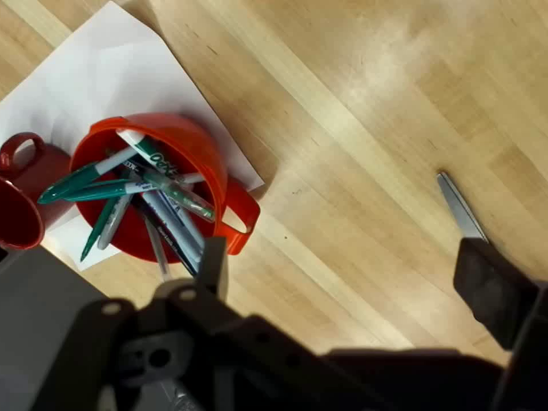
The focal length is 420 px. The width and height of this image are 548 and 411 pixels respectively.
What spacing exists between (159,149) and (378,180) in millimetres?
199

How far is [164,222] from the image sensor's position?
377 mm

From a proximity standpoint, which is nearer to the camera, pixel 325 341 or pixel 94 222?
pixel 94 222

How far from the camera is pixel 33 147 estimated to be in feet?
1.413

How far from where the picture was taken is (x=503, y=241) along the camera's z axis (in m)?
0.391

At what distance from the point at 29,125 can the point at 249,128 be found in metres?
0.243

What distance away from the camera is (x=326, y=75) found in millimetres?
343

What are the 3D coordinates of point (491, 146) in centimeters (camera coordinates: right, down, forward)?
(17.8, -4.8, 34.7)

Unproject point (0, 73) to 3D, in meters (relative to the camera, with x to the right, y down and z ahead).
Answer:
(-0.273, -0.132, 0.415)

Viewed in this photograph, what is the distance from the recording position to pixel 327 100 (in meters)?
0.354

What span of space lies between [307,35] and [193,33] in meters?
0.096

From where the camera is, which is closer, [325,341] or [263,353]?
[263,353]

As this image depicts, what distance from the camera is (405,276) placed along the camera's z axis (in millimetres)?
439

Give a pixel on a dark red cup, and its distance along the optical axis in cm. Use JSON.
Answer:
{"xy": [57, 166], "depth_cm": 43.0}

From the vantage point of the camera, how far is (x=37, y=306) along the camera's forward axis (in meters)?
1.392

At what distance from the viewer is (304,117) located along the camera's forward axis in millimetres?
367

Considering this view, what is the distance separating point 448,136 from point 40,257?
4.718 ft
